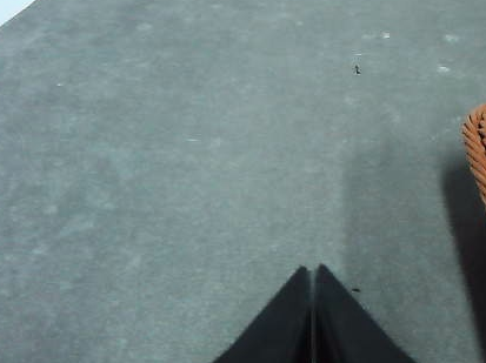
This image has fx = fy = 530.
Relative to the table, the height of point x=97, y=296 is 0 inches.
